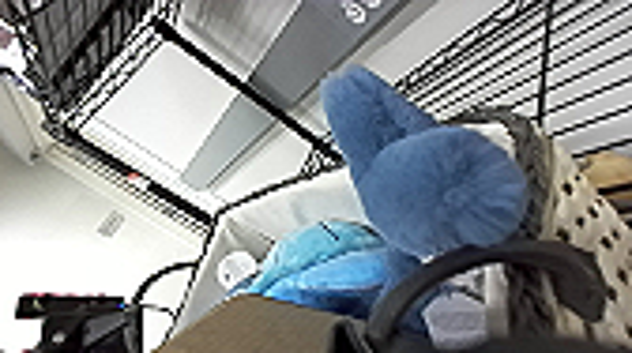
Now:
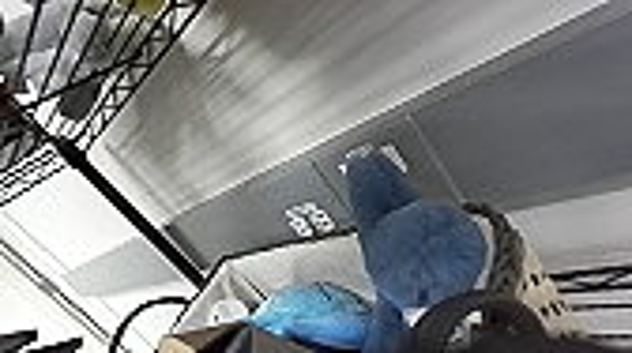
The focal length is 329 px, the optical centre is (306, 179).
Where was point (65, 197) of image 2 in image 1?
[168, 93]
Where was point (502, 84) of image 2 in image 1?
out of view
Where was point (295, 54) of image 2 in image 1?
out of view
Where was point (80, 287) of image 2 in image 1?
[197, 182]
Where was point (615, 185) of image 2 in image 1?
out of view
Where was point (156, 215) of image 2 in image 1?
[239, 78]
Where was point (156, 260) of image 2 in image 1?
[249, 121]
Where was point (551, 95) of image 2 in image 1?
out of view
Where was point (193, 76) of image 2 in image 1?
out of view
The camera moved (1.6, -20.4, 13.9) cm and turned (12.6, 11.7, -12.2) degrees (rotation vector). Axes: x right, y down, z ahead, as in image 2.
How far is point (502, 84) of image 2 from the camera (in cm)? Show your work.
Match in image 1: out of view, so can't triangulate
Estimated depth ≈ 24.4 cm
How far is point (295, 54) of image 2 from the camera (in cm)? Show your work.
Match in image 1: out of view, so can't triangulate
Estimated depth ≈ 35.6 cm
